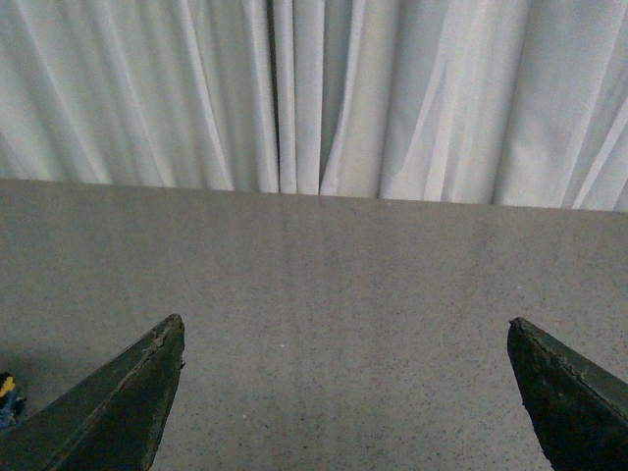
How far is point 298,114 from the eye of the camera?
0.608 meters

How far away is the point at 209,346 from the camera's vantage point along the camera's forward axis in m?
0.403

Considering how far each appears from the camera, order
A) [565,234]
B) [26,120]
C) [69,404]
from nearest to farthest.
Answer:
[69,404], [565,234], [26,120]

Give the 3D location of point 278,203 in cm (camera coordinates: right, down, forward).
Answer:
(-6.4, -6.5, 69.9)

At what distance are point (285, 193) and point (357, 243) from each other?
21.8cm

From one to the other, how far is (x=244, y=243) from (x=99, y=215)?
288mm

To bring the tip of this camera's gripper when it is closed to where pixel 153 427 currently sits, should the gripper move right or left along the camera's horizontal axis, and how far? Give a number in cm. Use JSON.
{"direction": "left", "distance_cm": 4.3}

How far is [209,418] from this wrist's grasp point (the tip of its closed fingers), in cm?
28.3

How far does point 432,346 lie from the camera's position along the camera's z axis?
39.6 centimetres

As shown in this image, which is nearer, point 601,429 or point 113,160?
point 601,429

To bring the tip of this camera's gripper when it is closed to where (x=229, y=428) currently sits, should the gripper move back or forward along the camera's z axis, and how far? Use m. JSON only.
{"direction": "forward", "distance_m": 0.223}

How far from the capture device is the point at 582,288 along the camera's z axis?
0.464 metres

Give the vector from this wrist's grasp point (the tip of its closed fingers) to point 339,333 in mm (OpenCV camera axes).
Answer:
(18, 76, 315)

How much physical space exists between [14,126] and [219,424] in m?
0.754

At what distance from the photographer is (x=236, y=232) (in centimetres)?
61.2

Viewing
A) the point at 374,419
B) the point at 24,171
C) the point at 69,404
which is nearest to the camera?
the point at 69,404

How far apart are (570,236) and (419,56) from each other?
13.24 inches

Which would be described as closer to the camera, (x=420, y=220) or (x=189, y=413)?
(x=189, y=413)

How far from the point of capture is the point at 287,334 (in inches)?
16.44

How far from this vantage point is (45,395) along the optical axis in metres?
0.355

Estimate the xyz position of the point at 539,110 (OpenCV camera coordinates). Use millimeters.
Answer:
(315, -182, 543)

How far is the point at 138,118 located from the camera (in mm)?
689

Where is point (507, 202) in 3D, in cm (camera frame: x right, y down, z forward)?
(31.9, -6.2, 64.1)

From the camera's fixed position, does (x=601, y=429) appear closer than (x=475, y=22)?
Yes

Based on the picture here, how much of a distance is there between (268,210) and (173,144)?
0.234 meters

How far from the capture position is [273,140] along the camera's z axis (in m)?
0.662

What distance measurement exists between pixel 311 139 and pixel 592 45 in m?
0.386
